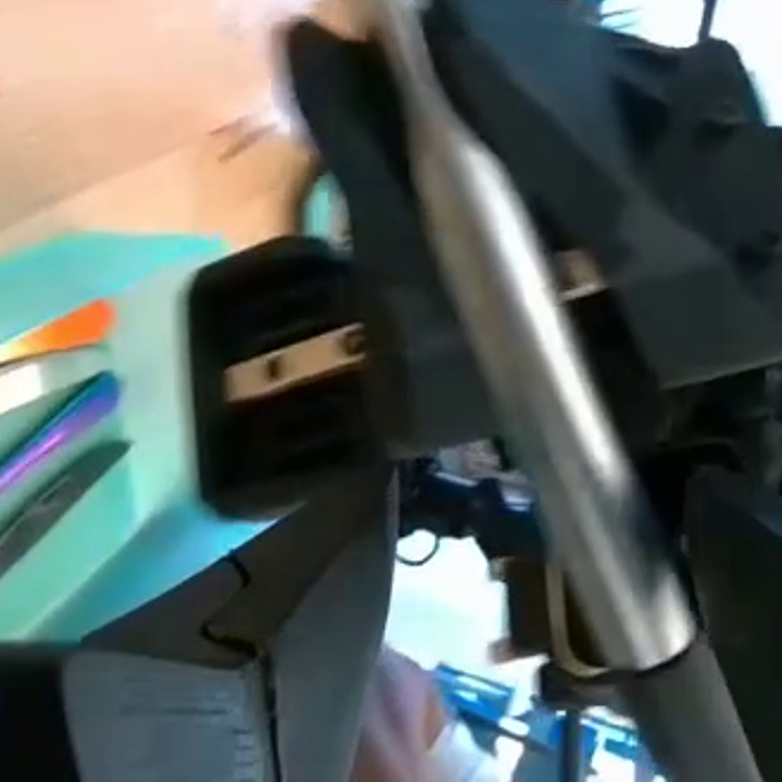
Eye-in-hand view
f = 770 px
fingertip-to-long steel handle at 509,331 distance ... 24 mm.
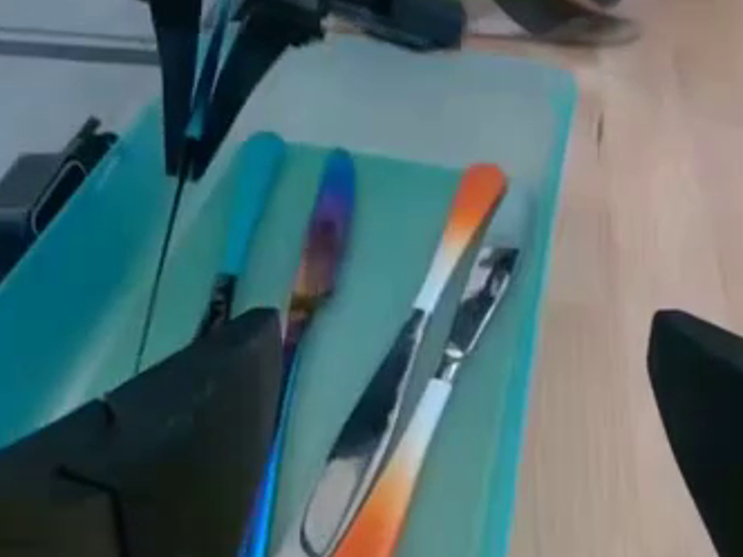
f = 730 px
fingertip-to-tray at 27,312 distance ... 241 mm.
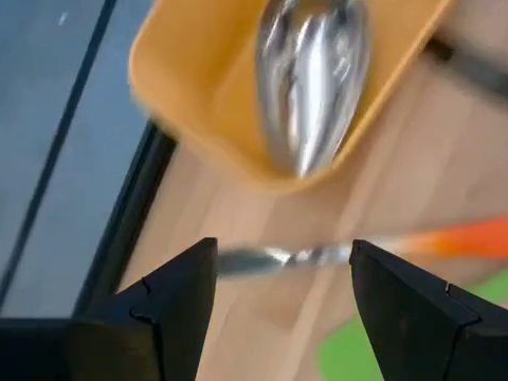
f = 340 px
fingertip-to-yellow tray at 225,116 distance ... 176 mm.
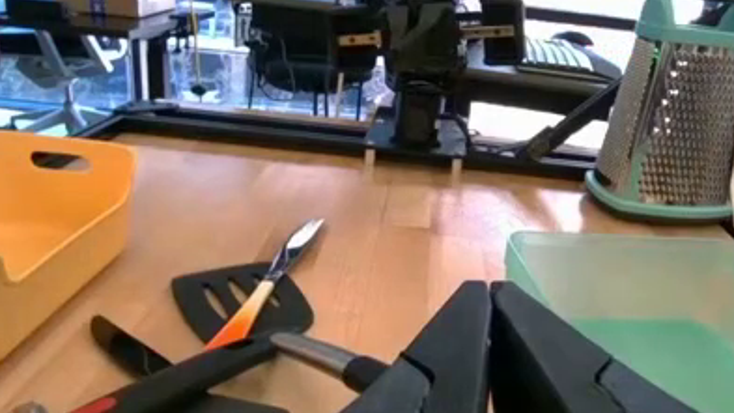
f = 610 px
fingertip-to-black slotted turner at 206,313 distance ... 343 mm.
